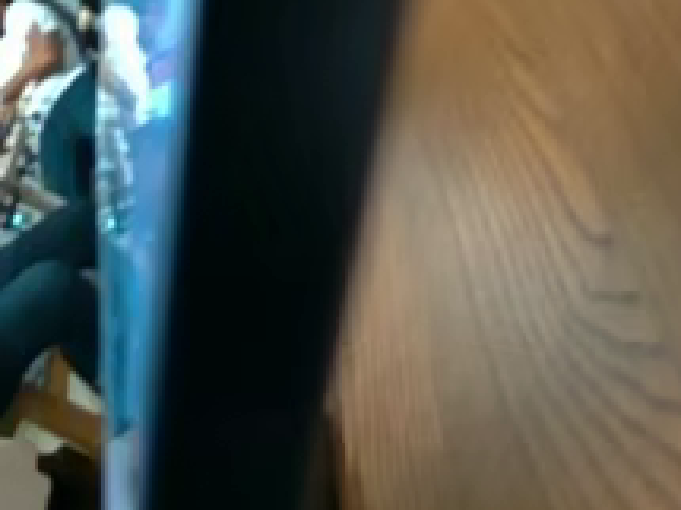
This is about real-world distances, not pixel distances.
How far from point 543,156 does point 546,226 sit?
47 millimetres

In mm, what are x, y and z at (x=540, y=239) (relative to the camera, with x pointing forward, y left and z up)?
(500, -93, 8)

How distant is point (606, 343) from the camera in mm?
431

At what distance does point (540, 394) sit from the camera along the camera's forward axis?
0.45 meters

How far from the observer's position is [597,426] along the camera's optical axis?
414mm

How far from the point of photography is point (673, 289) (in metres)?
0.41

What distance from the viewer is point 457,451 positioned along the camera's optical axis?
1.574ft

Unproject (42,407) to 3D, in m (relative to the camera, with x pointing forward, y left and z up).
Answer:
(1.934, 0.570, -0.289)

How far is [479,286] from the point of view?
1.716 feet

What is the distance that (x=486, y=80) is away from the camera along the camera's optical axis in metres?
0.62

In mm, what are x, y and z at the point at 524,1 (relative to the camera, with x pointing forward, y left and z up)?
(622, -108, 152)

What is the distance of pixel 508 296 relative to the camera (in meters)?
0.50

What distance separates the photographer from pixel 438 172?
0.61 meters
